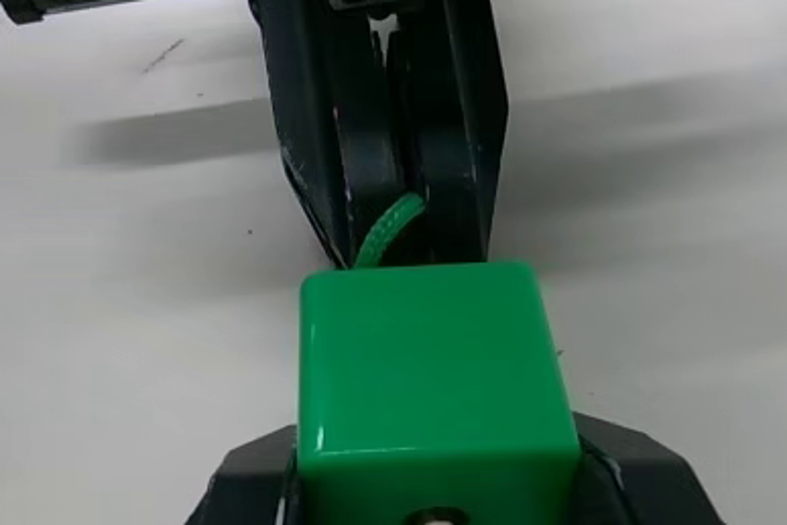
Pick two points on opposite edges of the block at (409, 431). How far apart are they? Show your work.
True size ≈ 2.8 cm
Opposite edges: (297, 440), (571, 420)
Size in the image = √((571 − 297)² + (440 − 420)²) = 275 px
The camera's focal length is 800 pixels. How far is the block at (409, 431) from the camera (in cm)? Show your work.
Depth = focal length × true size / size in the image = 800 × 2.8 / 275 = 8.1 cm
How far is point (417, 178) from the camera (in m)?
0.109
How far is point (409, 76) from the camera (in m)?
0.111
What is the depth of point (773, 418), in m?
0.112
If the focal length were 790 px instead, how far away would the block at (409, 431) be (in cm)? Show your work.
Depth = focal length × true size / size in the image = 790 × 2.8 / 275 = 8.0 cm
